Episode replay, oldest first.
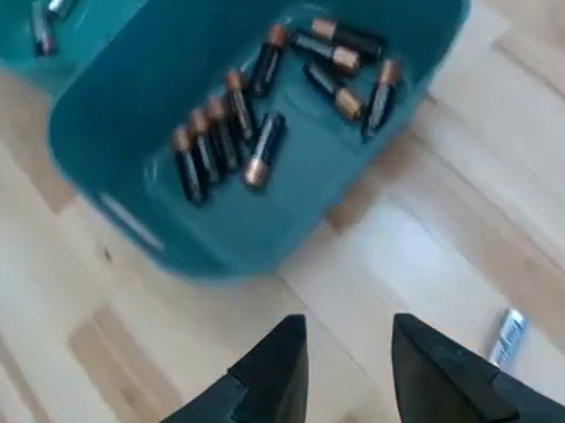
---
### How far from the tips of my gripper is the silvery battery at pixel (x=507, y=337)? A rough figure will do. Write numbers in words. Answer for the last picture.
seventeen centimetres

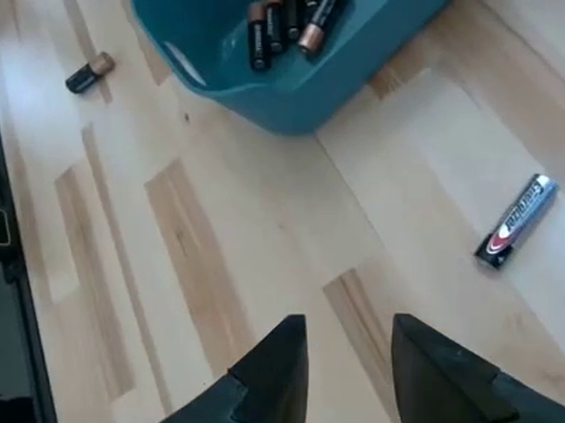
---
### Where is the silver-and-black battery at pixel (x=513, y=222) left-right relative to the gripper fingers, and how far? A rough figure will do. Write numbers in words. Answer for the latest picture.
nine centimetres right

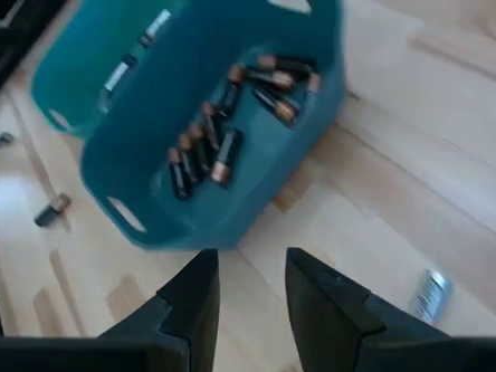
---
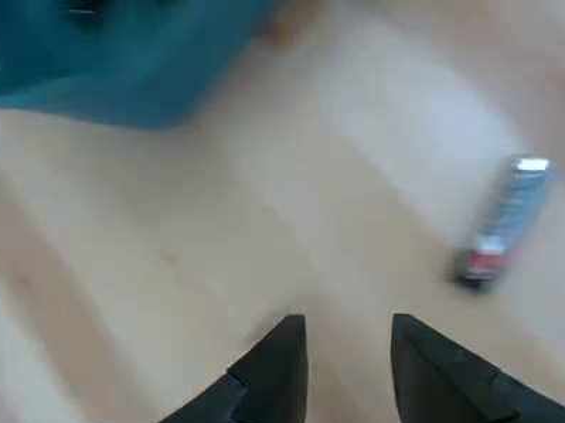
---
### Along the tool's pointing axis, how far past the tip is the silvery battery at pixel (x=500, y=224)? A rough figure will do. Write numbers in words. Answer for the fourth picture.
six centimetres

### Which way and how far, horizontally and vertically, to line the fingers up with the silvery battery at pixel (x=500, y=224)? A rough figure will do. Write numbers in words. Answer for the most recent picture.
six centimetres right; one centimetre up

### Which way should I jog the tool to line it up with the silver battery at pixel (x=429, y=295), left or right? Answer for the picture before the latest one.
right

